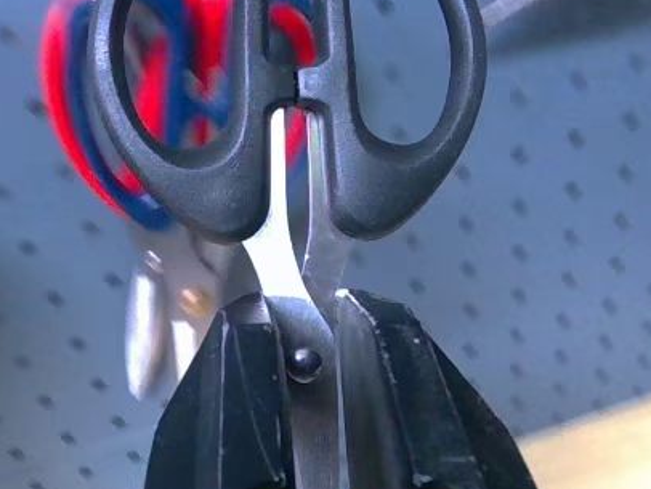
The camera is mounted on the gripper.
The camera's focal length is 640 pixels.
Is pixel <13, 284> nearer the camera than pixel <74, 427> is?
Yes

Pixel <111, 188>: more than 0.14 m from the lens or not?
Yes

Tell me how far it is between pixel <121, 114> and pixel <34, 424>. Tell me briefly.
Around 0.225 m, point to point.

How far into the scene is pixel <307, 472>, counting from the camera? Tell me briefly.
About 0.100 m.

